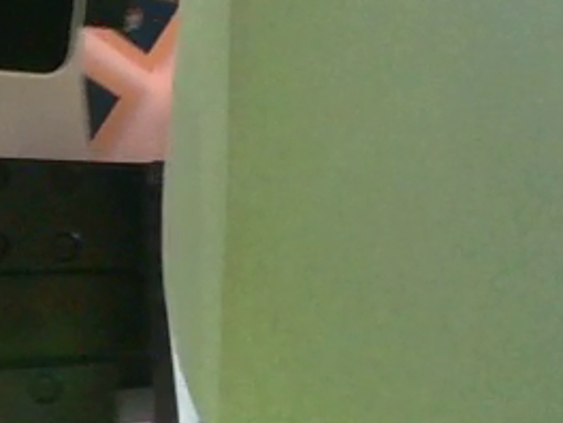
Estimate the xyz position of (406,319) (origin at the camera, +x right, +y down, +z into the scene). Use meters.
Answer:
(0.019, 0.016, 0.130)

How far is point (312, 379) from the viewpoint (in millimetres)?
127

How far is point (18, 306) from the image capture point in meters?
0.173

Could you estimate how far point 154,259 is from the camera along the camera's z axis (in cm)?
18.7

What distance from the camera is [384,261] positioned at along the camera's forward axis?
0.129 metres

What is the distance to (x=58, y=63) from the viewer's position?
17.7 cm

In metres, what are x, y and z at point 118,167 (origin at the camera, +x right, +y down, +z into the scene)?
(-0.037, -0.010, 0.187)

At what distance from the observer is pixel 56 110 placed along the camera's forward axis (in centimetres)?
18.1

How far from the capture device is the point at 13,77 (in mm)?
174

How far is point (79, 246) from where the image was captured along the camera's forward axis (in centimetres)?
18.0

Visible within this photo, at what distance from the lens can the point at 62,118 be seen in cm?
18.2

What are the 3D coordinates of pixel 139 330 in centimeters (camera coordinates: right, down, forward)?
(-3.2, 2.7, 18.8)
